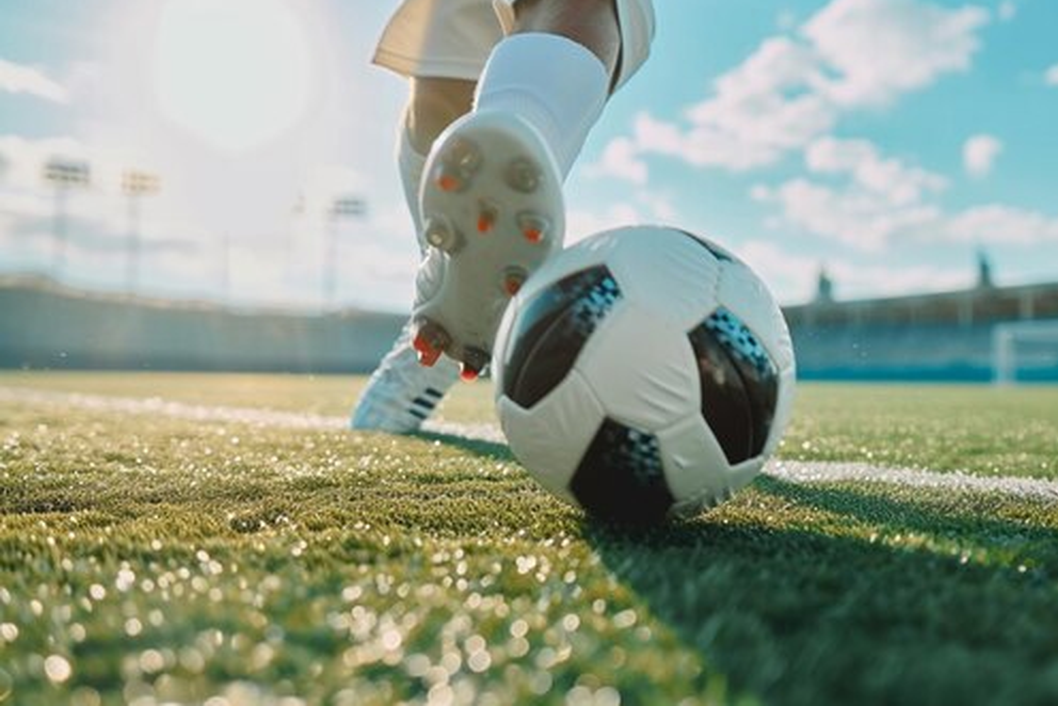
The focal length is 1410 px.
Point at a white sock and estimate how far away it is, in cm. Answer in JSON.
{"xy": [547, 88], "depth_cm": 122.1}
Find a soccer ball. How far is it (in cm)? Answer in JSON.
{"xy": [643, 374], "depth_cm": 103.2}
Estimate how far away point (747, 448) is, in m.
1.07
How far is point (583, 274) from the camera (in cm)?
105.7
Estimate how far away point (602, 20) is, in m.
1.33
